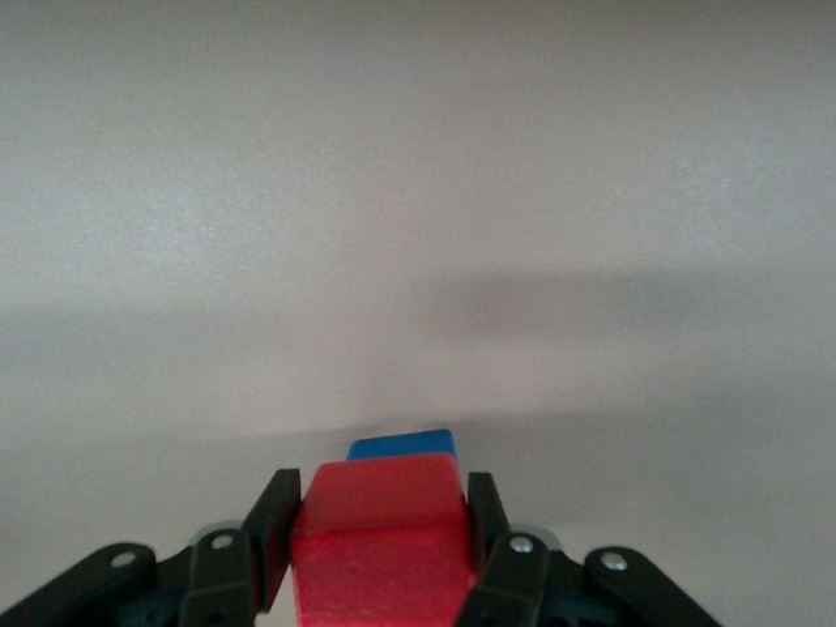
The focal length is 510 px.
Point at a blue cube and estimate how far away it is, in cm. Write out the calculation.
Position in the image: (401, 446)
Edges: (350, 445), (453, 444)
Apparent size = √((453 − 350)² + (445 − 444)²) = 103 px
Physical size ≈ 4.9 cm
Depth = focal length × physical size / apparent size = 510 × 4.9 / 103 = 24.3 cm
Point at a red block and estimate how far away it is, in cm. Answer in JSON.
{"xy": [378, 549], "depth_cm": 13.4}
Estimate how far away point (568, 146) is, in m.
0.228
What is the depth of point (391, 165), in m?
0.229
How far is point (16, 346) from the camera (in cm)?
24.0
